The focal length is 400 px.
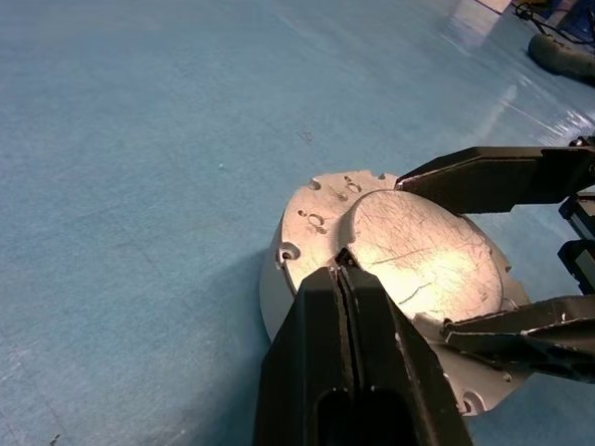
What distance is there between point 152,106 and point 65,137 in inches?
1.77

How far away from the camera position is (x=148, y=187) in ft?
0.52

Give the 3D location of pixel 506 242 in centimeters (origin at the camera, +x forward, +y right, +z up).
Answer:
(23.1, 12.3, -1.2)

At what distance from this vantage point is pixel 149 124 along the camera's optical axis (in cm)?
18.4

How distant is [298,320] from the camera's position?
0.243 ft

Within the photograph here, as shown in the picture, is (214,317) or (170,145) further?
(170,145)

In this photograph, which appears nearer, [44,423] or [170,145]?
[44,423]

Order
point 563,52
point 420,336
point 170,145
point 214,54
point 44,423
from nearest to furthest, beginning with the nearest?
point 420,336 < point 44,423 < point 170,145 < point 214,54 < point 563,52

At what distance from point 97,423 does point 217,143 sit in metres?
0.13

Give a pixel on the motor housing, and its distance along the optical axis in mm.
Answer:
(278, 293), 113 mm

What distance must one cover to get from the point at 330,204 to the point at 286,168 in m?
0.07

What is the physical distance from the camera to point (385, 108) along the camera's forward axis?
292mm

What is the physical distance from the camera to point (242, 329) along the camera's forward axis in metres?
0.13

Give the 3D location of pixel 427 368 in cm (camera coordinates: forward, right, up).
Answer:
(6.5, 2.2, -2.5)

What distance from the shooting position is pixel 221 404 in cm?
11.6

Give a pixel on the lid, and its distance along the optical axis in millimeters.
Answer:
[424,248], 128 millimeters

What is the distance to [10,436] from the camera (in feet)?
0.31

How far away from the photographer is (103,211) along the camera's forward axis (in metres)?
0.14

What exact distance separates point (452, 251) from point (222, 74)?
0.17 meters
